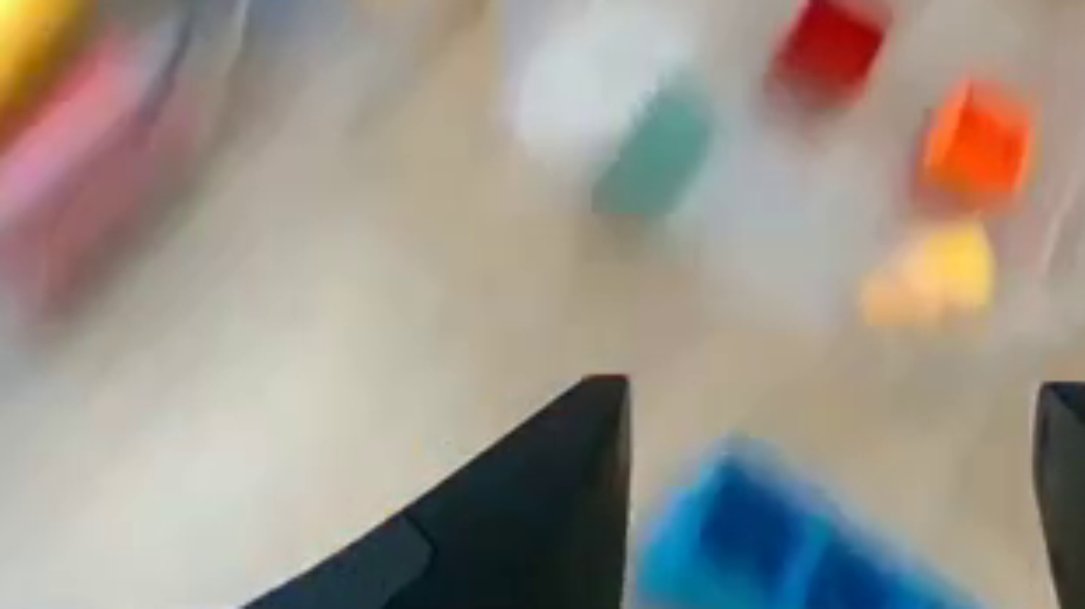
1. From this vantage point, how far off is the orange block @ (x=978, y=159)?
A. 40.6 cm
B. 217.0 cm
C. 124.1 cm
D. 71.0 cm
A. 40.6 cm
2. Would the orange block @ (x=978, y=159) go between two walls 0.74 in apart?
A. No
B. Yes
A. No
